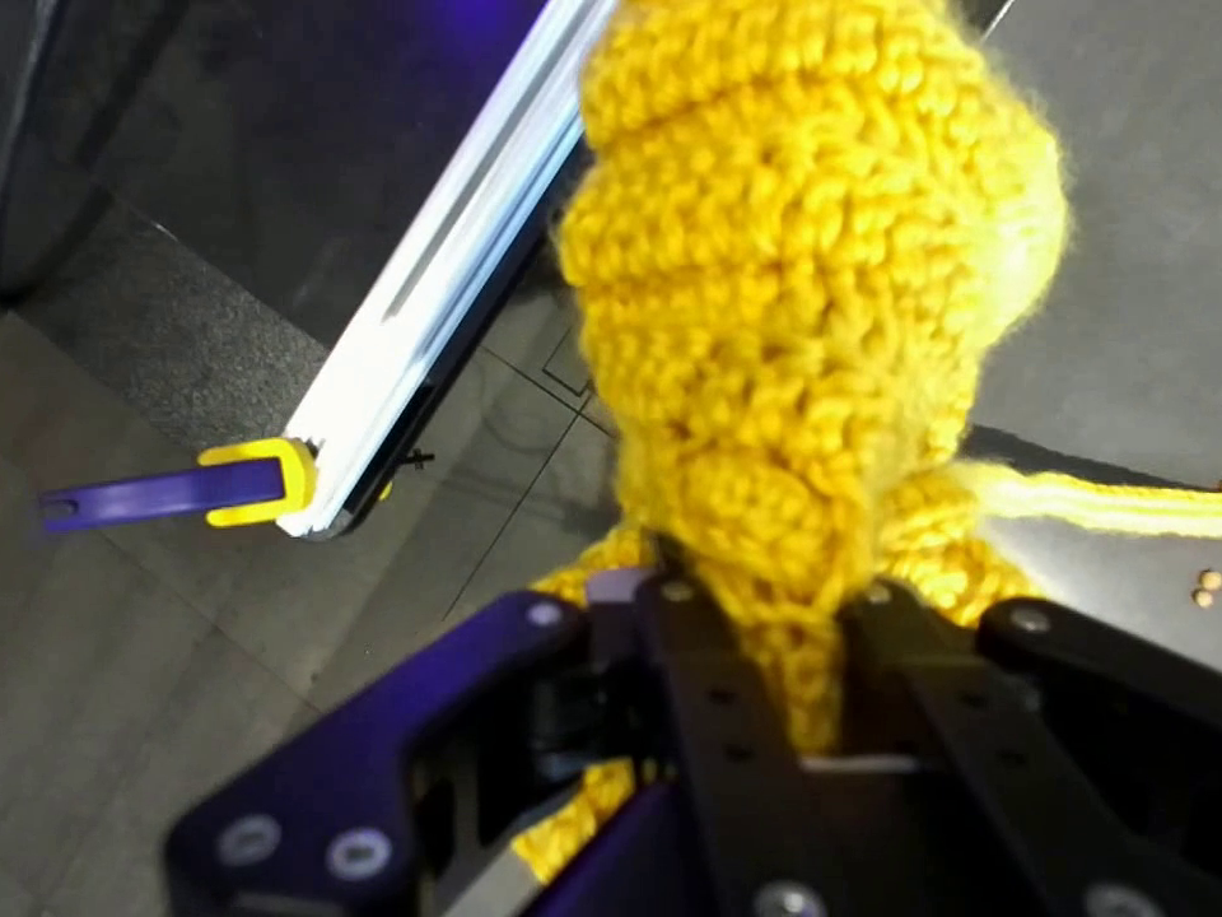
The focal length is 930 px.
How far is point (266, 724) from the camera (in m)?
1.461
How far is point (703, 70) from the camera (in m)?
0.132
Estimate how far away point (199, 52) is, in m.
0.357
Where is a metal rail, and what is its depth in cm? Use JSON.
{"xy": [456, 273], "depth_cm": 32.0}
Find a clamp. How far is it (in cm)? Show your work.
Location: (220, 489)
Edge pixels: (46, 519), (314, 472)
Span in the image = √((314 - 46)² + (519 - 472)²) = 272 px
Real span ≈ 9.3 cm
Depth = focal length × real span / span in the image = 930 × 9.3 / 272 = 31.8 cm
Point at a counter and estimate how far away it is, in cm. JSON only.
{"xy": [1207, 320], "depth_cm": 30.1}
